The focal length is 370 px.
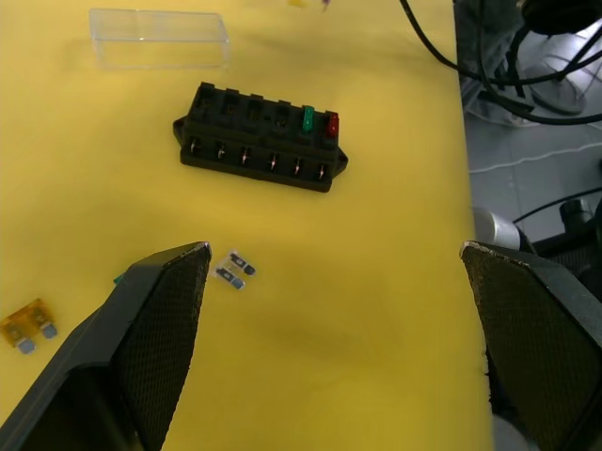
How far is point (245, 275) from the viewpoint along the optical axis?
0.624ft

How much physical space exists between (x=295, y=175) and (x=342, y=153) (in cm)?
4.0

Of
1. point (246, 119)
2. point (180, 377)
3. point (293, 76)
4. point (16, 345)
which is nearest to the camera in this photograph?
point (180, 377)

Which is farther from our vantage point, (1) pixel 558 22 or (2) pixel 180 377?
(1) pixel 558 22

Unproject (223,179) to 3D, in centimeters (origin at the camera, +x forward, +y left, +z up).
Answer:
(22.2, 4.6, 2.3)

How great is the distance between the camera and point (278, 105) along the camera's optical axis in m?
0.221

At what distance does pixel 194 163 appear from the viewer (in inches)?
8.43

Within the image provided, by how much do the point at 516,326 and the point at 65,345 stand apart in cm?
8.6

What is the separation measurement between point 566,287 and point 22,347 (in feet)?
0.631

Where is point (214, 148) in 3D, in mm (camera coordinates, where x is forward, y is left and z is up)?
(213, 49, 40)

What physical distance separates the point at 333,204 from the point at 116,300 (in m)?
0.171

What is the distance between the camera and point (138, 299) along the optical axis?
0.066 m

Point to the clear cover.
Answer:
(160, 37)

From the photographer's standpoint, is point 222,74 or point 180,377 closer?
point 180,377

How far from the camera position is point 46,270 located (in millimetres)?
176

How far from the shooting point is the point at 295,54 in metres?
0.306

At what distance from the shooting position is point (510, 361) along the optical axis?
7.8 centimetres

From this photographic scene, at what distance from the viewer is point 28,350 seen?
154 mm
